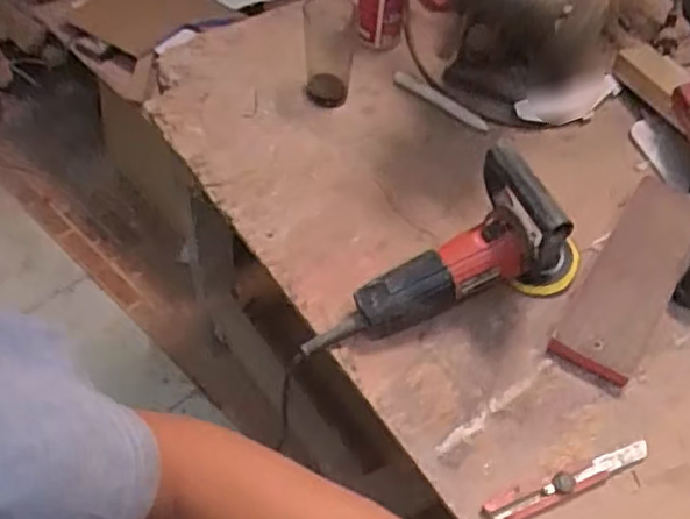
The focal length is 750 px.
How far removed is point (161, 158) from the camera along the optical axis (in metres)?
1.652

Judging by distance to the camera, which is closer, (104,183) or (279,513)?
(279,513)

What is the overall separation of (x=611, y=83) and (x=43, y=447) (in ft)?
3.201

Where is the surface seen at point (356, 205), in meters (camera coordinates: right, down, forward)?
(0.017, -0.060, 0.923)

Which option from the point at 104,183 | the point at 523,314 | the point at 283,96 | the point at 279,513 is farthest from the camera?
the point at 104,183

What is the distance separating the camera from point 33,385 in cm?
31.7

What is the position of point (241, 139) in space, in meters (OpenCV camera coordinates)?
(-0.131, -0.150, 1.028)

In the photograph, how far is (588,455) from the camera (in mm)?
735

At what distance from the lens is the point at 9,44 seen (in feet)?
5.870

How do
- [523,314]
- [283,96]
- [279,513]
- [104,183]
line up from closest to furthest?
[279,513] < [523,314] < [283,96] < [104,183]

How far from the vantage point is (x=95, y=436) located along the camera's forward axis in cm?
31.7

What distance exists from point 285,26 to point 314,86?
0.097 meters

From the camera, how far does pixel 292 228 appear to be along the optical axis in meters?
0.903

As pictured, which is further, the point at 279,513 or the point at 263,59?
the point at 263,59

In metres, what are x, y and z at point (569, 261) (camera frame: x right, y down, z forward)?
(0.265, 0.005, 0.866)

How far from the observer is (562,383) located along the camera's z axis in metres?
0.790

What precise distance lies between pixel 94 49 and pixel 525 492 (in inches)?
50.63

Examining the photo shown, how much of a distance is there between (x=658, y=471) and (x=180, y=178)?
949 mm

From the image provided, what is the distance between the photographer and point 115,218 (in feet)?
5.759

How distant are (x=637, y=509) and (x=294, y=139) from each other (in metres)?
0.630

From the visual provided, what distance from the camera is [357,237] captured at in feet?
2.968

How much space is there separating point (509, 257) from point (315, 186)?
28.1cm
